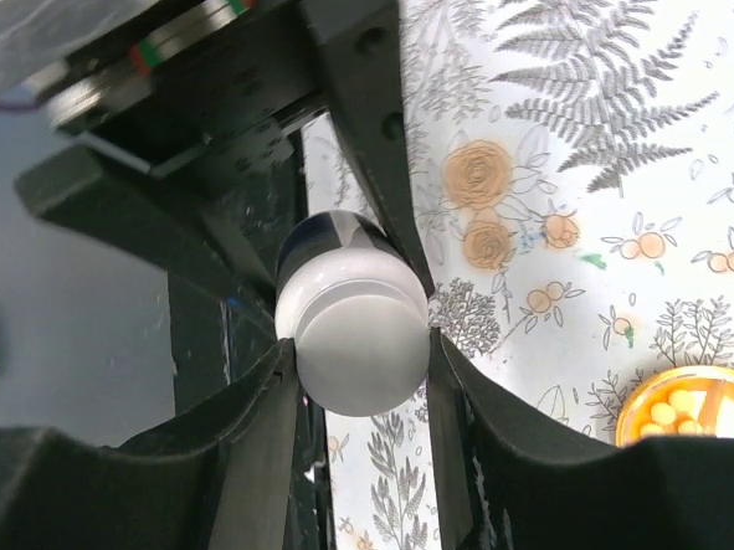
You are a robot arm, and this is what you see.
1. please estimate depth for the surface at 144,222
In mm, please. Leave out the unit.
132
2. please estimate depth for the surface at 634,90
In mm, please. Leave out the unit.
249
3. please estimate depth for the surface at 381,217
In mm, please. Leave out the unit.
171
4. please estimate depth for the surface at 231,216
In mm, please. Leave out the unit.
361
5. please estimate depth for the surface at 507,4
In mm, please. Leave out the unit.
280
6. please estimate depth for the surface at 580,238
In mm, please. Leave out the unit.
255
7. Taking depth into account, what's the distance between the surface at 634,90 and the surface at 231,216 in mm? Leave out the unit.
267
